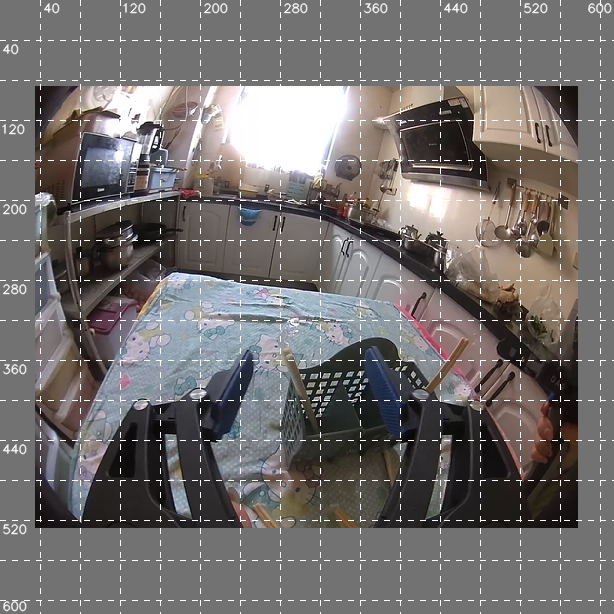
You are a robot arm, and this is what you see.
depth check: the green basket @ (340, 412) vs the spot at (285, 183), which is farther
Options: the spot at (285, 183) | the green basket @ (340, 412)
the spot at (285, 183)

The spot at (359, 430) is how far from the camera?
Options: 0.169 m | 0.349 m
0.169 m

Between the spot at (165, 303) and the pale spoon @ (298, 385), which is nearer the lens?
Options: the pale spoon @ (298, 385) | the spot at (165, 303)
the pale spoon @ (298, 385)

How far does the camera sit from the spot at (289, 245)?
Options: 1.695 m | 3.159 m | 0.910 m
1.695 m

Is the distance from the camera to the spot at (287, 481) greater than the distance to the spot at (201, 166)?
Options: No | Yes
No

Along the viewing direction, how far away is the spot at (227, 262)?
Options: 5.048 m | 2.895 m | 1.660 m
1.660 m

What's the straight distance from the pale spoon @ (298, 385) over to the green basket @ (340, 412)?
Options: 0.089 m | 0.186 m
0.089 m

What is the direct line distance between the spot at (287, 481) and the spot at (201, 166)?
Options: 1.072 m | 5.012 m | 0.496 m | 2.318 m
2.318 m

